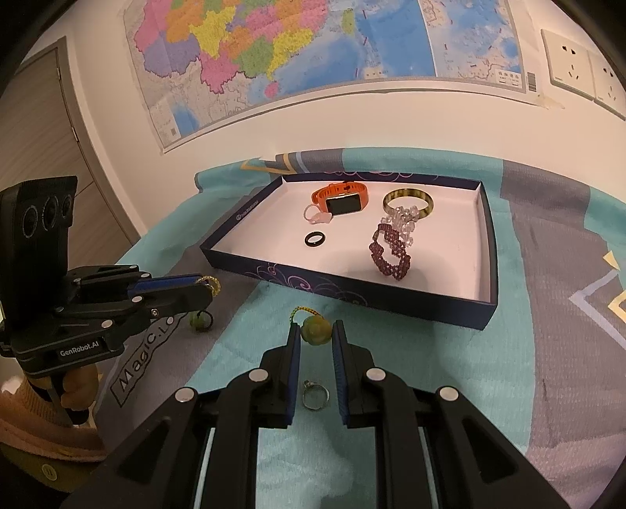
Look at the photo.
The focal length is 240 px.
Operator: Say the depth of pixel (497, 393).
Options: 105 mm | 25 mm | 51 mm
Robot: 105 mm
Operator: How much more remote from the camera is pixel (268, 329) than the tray at (493, 274)?
Options: 54 mm | 102 mm | 15 mm | 28 mm
Robot: 54 mm
Operator: Does pixel (204, 219) appear closer to the camera than pixel (343, 125) in this picture?
Options: Yes | No
Robot: No
Operator: So how far away from us is pixel (149, 228) in this picture?
Options: 1151 mm | 766 mm
Robot: 1151 mm
